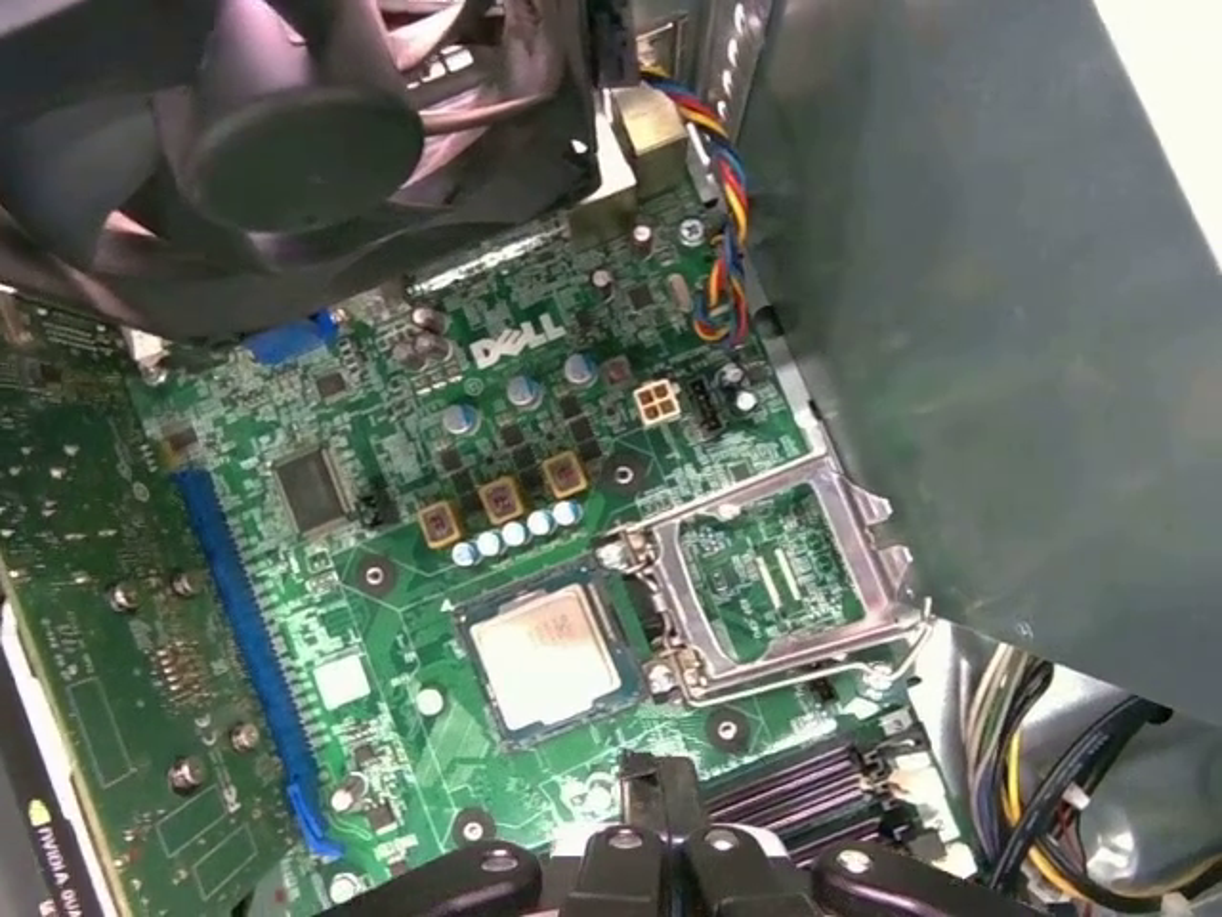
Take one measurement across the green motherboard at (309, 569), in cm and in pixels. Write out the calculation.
True span ≈ 18.2 cm
Edge pixels: (28, 651), (801, 428)
Span in the image = sqrt((801 - 28)^2 + (651 - 428)^2) = 805 px
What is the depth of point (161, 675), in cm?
16.8
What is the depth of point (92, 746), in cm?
14.4
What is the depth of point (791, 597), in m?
0.207
